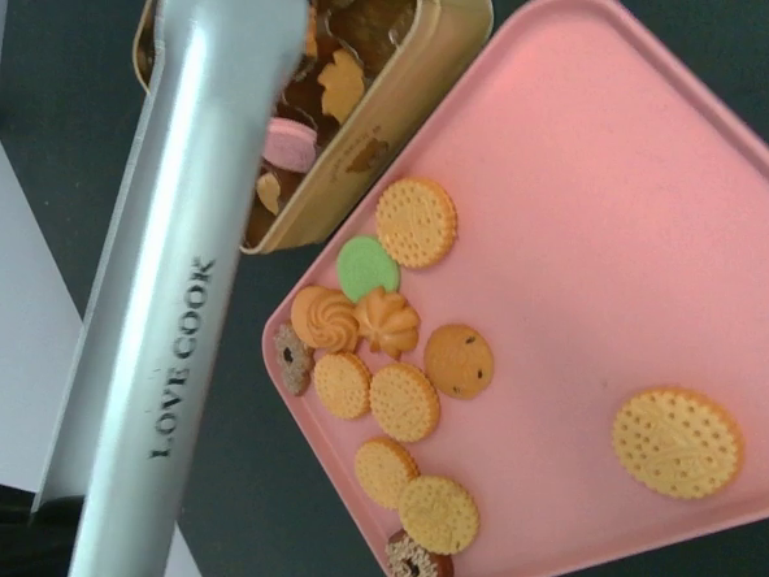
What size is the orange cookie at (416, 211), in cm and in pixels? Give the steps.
Real size ≈ 4.7 cm
Edge pixels: (416, 178), (416, 268)
Apparent size = 268 − 178 = 90 px
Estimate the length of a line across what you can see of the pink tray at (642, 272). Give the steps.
Real size ≈ 22.9 cm
Edge pixels: (482, 55), (689, 537)
Apparent size = √((689 − 482)² + (537 − 55)²) = 525 px
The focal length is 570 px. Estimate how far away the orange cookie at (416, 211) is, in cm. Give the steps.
Distance from the camera = focal length × real size / apparent size = 570 × 4.7 / 90 = 29.8 cm
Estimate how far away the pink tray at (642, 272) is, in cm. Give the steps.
Distance from the camera = focal length × real size / apparent size = 570 × 22.9 / 525 = 24.9 cm
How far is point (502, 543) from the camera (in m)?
0.319
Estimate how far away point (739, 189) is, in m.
0.207
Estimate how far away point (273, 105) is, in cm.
11.6
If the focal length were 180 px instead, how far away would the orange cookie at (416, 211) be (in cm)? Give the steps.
Distance from the camera = focal length × real size / apparent size = 180 × 4.7 / 90 = 9.4 cm
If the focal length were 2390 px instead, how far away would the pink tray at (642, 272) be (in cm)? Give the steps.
Distance from the camera = focal length × real size / apparent size = 2390 × 22.9 / 525 = 104.2 cm
